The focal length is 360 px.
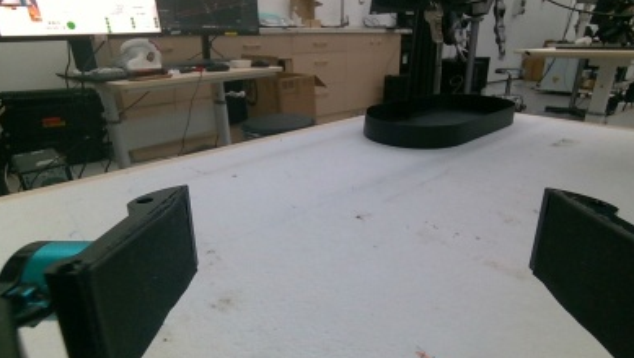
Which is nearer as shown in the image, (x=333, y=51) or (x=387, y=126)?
(x=387, y=126)

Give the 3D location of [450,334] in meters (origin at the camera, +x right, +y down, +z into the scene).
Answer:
(0.065, 0.076, 0.169)

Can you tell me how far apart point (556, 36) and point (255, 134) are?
3.67 meters

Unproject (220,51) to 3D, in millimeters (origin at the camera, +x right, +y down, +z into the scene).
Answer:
(-648, -863, 2410)

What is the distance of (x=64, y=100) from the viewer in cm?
214.5

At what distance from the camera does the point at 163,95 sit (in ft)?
6.15

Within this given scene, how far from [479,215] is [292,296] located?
169 millimetres

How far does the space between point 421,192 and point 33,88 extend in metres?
2.85

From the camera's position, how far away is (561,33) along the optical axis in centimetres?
347.9

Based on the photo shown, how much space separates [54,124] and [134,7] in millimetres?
1106

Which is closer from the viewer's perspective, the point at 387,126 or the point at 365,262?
the point at 365,262

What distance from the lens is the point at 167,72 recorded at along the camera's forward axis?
146.9 centimetres

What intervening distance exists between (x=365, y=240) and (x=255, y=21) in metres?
1.92

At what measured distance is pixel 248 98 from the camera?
2561mm

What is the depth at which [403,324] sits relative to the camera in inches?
6.93

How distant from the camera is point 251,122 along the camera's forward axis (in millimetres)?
1431

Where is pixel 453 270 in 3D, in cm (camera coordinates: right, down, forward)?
(8.5, 5.7, 21.5)

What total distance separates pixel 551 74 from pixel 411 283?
4.42m

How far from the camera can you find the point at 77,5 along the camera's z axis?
1.37 meters

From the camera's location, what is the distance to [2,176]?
132.2 cm

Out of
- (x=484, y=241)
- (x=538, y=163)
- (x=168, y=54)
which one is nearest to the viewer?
(x=484, y=241)

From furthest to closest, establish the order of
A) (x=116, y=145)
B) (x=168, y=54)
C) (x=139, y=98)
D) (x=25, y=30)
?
(x=168, y=54)
(x=139, y=98)
(x=116, y=145)
(x=25, y=30)

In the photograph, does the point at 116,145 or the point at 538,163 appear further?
the point at 116,145
